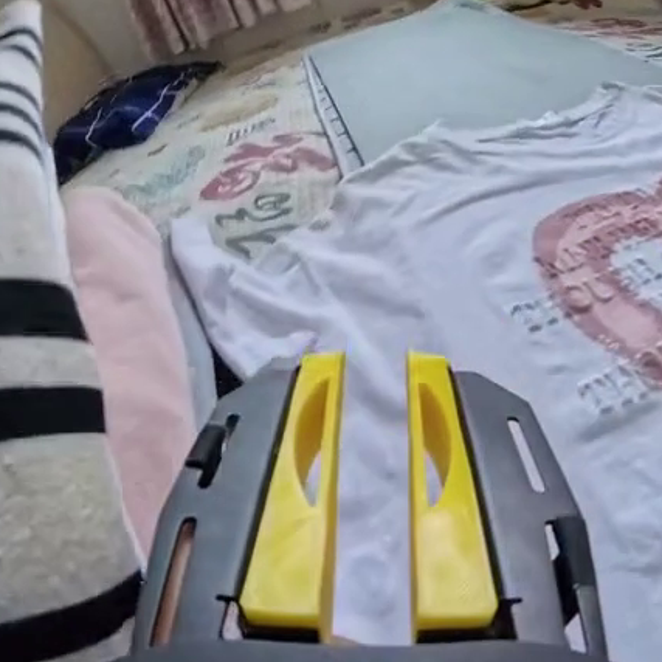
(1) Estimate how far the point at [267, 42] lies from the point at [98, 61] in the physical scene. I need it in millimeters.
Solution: 1175mm
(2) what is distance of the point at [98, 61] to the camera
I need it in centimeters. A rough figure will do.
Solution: 242cm
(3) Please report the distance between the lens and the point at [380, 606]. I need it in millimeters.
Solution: 307mm
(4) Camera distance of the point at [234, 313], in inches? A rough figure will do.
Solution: 21in
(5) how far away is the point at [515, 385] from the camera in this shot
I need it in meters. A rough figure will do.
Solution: 0.36m
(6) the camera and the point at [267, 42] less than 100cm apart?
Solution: Nope
